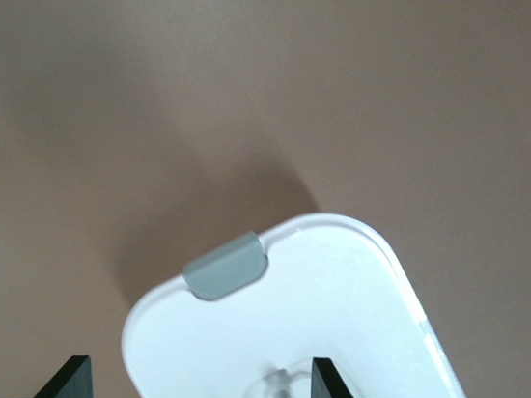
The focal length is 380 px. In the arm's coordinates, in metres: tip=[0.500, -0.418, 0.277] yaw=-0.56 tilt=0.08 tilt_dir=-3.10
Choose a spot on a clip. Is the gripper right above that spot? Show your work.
Clip: at (222, 265)
Going straight down, the gripper lands at: (222, 295)
Offset right in the image ≈ 0.001 m
Offset up in the image ≈ 0.025 m
Image right, in the arm's axes = (cos(yaw), sin(yaw)) = (cos(-0.56), sin(-0.56)) = (0.847, -0.531)
Image up, in the arm's axes = (-sin(yaw), cos(yaw)) = (0.531, 0.847)
Move = offset right × image right + offset up × image up = 0.001 × (0.847, -0.531) + 0.025 × (0.531, 0.847) = (0.014, 0.021) m
Goal = tip + move = (0.500, -0.418) + (0.014, 0.021) = (0.514, -0.397) m
Distance to move = √(0.014² + 0.021²) = 0.025 m
Lined up (within 0.02 m)? 0.025 ≥ 0.02, so no
